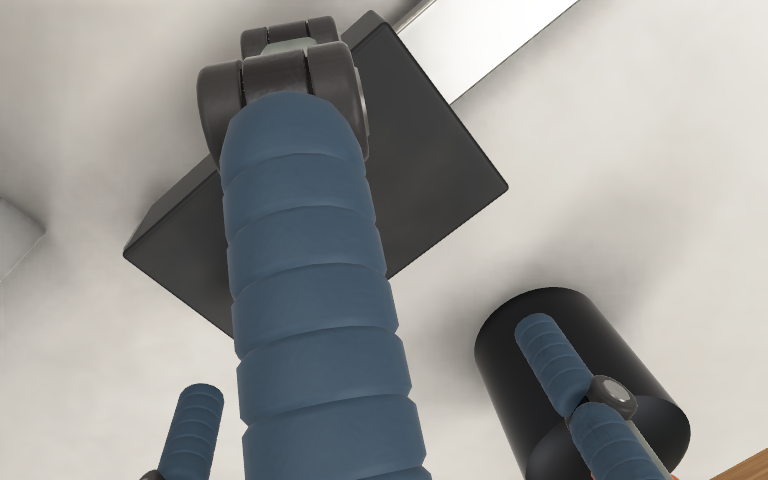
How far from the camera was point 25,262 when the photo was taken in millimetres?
280

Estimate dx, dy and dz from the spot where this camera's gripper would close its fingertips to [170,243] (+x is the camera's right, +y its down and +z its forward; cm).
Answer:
(-7.0, -1.3, 2.1)

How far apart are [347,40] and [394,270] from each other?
0.298 feet

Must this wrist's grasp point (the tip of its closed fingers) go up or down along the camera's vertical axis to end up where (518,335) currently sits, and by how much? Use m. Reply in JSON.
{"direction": "down", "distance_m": 0.021}

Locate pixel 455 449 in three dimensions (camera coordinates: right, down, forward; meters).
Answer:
(0.055, 0.160, 0.398)

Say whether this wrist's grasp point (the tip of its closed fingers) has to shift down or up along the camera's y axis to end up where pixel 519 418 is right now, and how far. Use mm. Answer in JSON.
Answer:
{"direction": "down", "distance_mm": 82}

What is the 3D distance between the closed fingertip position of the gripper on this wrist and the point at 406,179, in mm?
47

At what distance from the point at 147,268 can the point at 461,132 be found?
0.130 metres

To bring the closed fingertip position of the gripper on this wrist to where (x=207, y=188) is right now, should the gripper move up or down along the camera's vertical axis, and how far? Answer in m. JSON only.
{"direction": "up", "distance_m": 0.033}

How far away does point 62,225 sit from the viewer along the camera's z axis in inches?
10.74

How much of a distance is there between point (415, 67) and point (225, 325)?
12.8 cm

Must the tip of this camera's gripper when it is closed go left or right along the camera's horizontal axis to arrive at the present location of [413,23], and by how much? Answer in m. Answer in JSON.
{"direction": "right", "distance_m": 0.024}

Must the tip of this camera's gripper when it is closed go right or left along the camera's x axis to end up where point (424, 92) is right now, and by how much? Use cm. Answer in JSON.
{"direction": "right", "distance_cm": 2.5}

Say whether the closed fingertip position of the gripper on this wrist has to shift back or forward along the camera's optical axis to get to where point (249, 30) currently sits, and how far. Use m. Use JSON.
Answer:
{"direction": "back", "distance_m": 0.079}

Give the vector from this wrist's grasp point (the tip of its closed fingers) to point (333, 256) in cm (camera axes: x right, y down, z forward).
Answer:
(0.6, -1.3, -12.8)

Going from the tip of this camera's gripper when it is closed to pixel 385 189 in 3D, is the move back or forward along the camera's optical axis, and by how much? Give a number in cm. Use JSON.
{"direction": "forward", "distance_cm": 2.2}

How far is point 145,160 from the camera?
262 millimetres

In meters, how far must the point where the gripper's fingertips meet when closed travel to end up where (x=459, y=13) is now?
0.138

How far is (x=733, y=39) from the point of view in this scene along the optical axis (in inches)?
10.72

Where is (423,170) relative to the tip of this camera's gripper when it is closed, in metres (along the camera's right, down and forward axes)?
(0.025, -0.040, 0.020)
